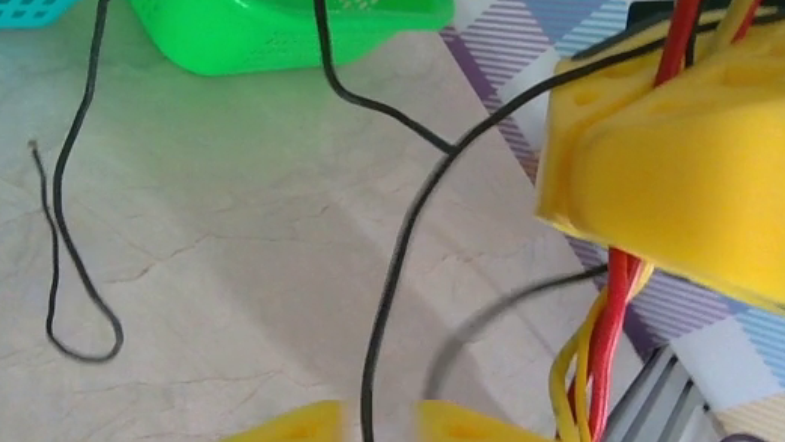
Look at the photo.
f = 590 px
1. Hit the green basket at pixel (222,2) from its right side, as seen in the image: would it move toward the picture's middle?
No
2. If you ran np.flipud on the photo, which side would the green basket at pixel (222,2) appear on, right or left?
Left
